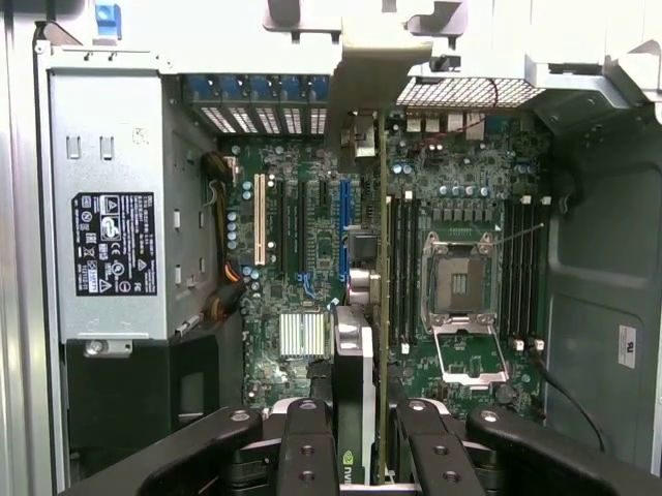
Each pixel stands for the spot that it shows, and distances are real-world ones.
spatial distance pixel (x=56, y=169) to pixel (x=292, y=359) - 25.9 cm
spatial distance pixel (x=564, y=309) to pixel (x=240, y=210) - 32.6 cm
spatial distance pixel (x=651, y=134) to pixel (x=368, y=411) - 29.1 cm
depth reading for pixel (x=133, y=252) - 25.2 cm
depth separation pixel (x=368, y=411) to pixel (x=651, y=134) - 15.7 cm
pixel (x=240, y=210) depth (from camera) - 39.3 cm
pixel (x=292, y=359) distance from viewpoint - 40.6 cm
